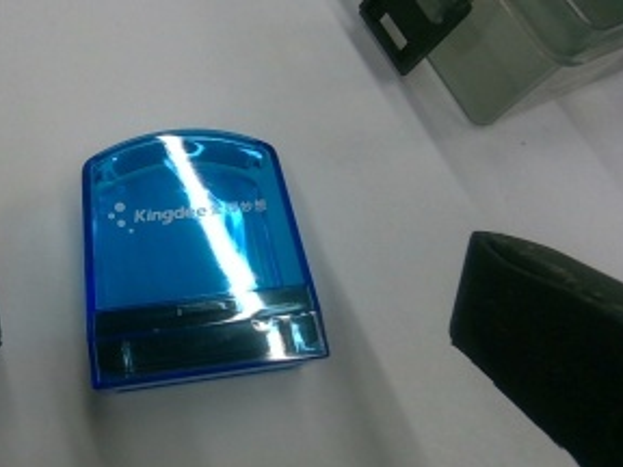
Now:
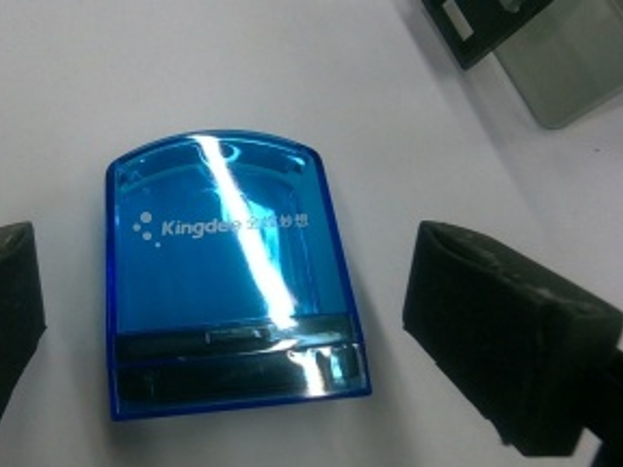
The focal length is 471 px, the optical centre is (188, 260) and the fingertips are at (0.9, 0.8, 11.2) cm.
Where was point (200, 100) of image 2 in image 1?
[168, 106]
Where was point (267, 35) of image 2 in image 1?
[227, 48]
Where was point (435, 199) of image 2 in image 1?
[384, 189]
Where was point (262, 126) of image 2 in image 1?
[224, 126]
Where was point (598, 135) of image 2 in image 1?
[523, 129]
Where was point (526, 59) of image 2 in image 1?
[456, 64]
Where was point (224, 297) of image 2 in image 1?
[191, 275]
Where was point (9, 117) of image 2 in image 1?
out of view
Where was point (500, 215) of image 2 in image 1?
[443, 202]
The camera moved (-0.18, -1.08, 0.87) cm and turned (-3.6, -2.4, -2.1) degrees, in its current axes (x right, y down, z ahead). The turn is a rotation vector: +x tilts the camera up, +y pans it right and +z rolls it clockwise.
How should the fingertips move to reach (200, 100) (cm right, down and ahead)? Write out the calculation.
Same point in image 1: (168, 106)
Lens distortion: small
With the camera's turn undone = (168, 106) rotated by (3.6, 2.4, 2.1) degrees = (194, 72)
Parallax in y = 72 - 100 = -28 px
Pixels from centre = 72 - 260 = -188 px
Depth = (focal length * move down - pixels from centre * move ahead) / parallax = (471 * (-1.08) - (-188) * 0.87) / (-28) = (-508.68 - (-163.56)) / (-28) = -345.12 / (-28) = 12.3 cm
Right of the camera = (x - centre x) * depth / focal length = (200 - 188) * 12.3 / 471 = 0.3 cm
Down from the camera = (y - centre y) * depth / focal length = (100 - 260) * 12.3 / 471 = -4.2 cm
From the fingertips = (right, down, depth) - fingertips = (0.3, -4.2, 12.3) - (0.9, 0.8, 11.2) = (-0.6, -5.0, 1.1) cm
Between the fingers? no
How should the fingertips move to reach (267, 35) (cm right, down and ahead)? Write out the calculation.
Same point in image 1: (227, 48)
Lens distortion: small
With the camera's turn undone = (227, 48) rotated by (3.6, 2.4, 2.1) degrees = (257, 12)
Parallax in y = 12 - 35 = -23 px
Pixels from centre = 12 - 260 = -248 px
Depth = (focal length * move down - pixels from centre * move ahead) / parallax = (471 * (-1.08) - (-248) * 0.87) / (-23) = (-508.68 - (-215.76)) / (-23) = -292.92 / (-23) = 12.7 cm
Right of the camera = (x - centre x) * depth / focal length = (267 - 188) * 12.7 / 471 = 2.1 cm
Down from the camera = (y - centre y) * depth / focal length = (35 - 260) * 12.7 / 471 = -6.1 cm
From the fingertips = (right, down, depth) - fingertips = (2.1, -6.1, 12.7) - (0.9, 0.8, 11.2) = (1.2, -6.9, 1.5) cm
Between the fingers? no
